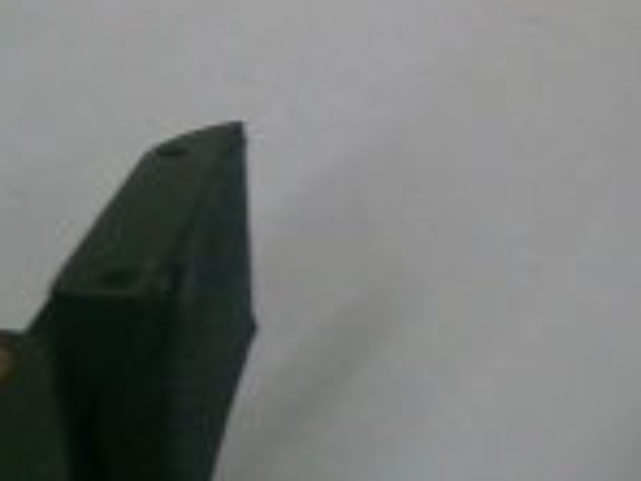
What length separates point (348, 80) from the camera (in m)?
0.178

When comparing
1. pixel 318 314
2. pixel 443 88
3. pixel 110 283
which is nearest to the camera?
pixel 110 283

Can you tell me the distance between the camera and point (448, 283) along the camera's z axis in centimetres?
16.3

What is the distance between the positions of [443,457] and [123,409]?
0.083m

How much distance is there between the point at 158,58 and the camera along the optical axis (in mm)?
171

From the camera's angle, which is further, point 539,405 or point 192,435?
point 539,405

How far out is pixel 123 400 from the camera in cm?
7.6

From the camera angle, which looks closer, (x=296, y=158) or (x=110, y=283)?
(x=110, y=283)

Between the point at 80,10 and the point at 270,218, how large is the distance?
0.174ft

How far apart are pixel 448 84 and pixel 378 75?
0.047 ft

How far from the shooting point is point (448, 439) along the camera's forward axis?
150 millimetres

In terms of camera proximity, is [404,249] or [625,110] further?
[625,110]

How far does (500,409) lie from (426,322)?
19 millimetres

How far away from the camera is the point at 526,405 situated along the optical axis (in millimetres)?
155

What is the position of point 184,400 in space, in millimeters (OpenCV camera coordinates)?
(-11, 13, 79)

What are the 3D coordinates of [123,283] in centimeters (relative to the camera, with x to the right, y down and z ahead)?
(-1.5, 0.3, 7.5)

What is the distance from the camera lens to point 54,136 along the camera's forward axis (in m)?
0.159

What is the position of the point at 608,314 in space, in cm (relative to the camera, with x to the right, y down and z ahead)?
(5.2, 1.3, 16.6)

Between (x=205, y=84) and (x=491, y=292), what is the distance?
63 mm

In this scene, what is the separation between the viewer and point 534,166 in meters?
0.178

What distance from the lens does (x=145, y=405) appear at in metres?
0.076

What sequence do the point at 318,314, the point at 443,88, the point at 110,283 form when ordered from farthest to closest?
the point at 443,88, the point at 318,314, the point at 110,283

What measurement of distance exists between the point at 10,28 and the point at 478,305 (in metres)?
0.095
